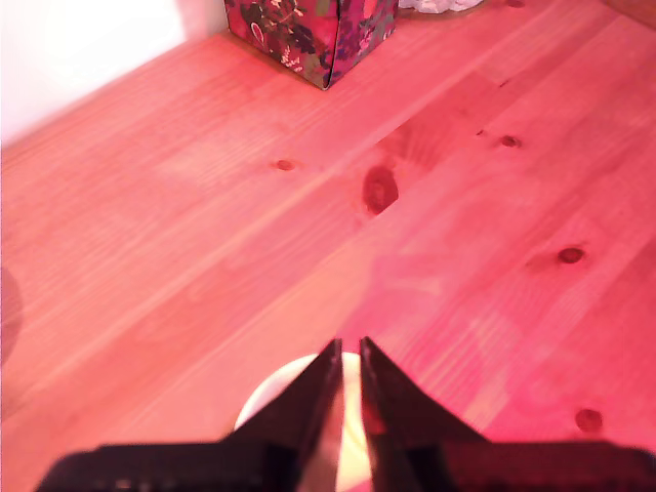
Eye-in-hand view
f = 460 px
At what distance from the camera does point (72,55) appear, in cm? 34.9 cm
At what distance from the camera does point (5,220) appear, in cm? 31.9 cm
At what distance from the camera does point (625,200) appear, in cm? 33.0 cm
At what distance from the camera does point (62,445) appear, in cm? 25.0 cm
